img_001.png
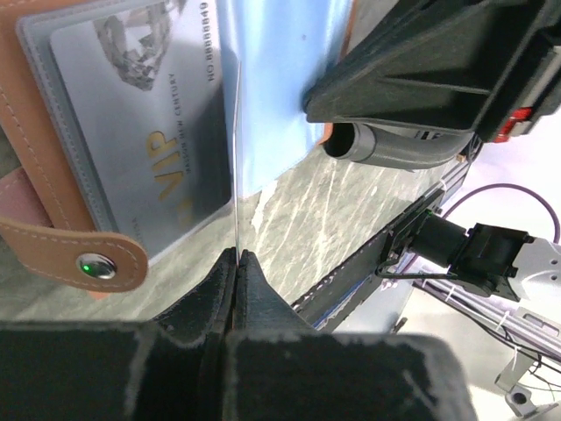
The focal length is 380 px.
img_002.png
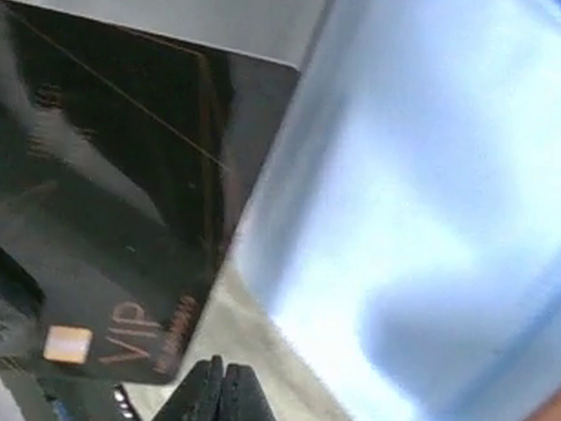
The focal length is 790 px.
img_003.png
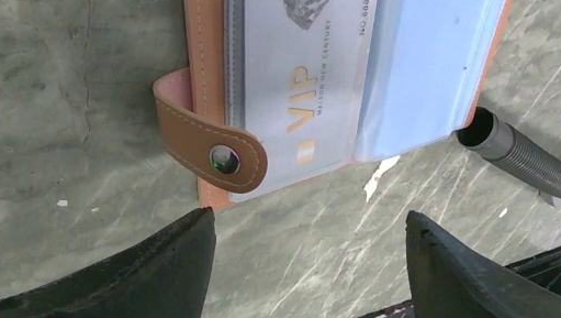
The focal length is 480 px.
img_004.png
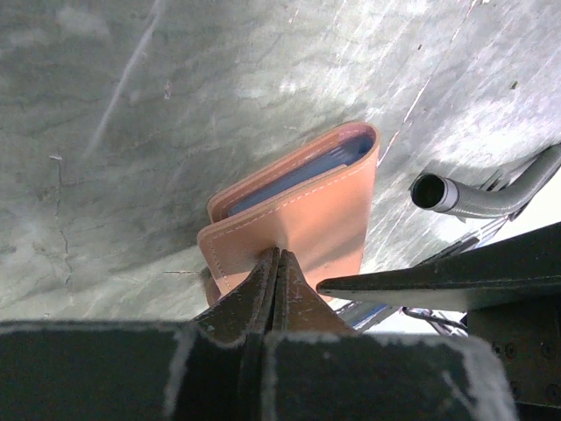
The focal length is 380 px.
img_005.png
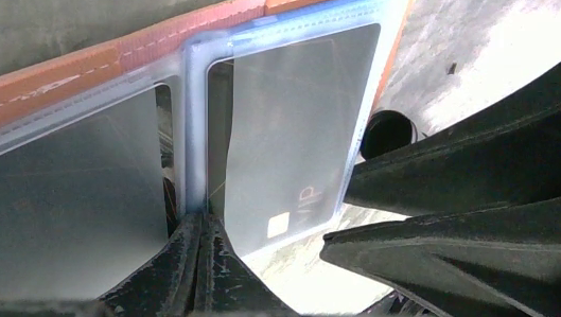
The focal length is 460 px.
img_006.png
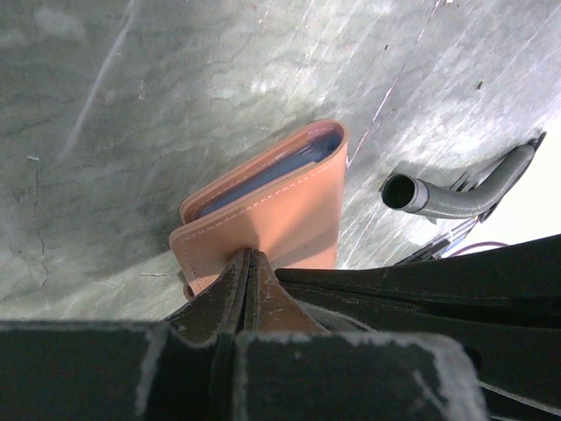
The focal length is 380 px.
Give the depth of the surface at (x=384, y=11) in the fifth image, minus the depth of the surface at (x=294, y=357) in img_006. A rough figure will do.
11 cm.
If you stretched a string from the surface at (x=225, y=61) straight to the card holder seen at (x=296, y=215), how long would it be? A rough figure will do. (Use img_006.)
7 cm.
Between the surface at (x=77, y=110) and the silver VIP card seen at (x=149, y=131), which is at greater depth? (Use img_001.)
The silver VIP card seen at (x=149, y=131).
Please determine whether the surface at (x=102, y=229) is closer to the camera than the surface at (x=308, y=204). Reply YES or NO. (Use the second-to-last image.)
YES.
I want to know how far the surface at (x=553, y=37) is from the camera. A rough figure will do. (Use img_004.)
23 cm.
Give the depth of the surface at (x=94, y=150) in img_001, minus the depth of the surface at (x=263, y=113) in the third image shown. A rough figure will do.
-7 cm.
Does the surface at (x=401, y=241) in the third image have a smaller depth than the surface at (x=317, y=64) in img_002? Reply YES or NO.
NO.
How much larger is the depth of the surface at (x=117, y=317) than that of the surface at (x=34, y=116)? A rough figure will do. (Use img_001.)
7 cm.
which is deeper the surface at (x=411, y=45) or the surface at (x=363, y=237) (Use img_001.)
The surface at (x=363, y=237).
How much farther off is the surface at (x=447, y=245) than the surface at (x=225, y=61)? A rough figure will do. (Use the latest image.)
53 cm.
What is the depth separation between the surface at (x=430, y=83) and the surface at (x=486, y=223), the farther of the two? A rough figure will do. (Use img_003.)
15 cm.
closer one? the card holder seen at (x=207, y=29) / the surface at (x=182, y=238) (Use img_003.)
The surface at (x=182, y=238).
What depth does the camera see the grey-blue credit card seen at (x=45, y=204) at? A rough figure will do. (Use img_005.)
9 cm.
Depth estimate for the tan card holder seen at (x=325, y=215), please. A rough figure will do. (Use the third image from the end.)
15 cm.
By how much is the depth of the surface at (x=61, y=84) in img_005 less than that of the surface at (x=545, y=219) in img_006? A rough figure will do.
62 cm.
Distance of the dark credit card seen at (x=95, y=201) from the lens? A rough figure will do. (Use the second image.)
14 cm.
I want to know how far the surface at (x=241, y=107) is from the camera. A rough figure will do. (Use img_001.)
15 cm.
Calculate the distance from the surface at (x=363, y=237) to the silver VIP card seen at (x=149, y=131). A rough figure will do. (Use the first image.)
32 cm.
